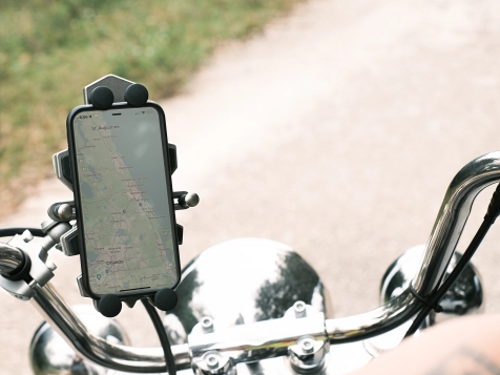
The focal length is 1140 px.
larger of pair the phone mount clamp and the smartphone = The phone mount clamp
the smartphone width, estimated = 2.9 inches
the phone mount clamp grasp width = 4.3 inches
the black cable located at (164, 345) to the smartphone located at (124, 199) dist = 5.2 inches
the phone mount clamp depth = 34.0 inches
